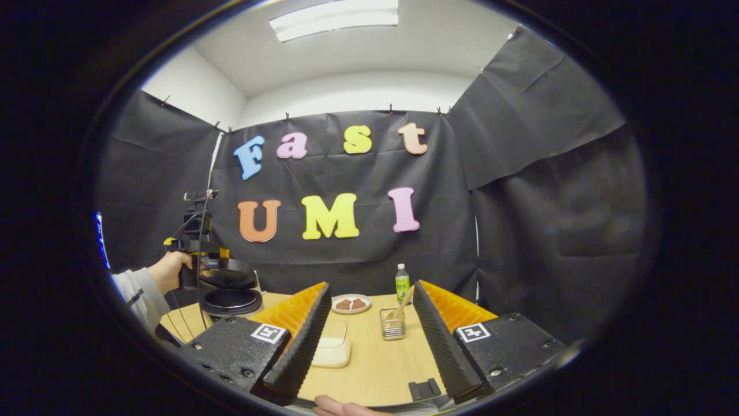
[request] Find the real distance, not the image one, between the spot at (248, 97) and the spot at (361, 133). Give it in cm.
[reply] about 204 centimeters
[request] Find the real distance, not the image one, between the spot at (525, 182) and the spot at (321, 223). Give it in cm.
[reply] about 116 centimeters
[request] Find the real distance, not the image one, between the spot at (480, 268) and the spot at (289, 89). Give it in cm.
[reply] about 276 centimeters
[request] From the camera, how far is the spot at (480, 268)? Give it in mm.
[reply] about 1010 millimeters
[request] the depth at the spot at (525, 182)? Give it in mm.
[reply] about 632 millimeters
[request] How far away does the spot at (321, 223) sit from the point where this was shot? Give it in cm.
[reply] about 112 centimeters
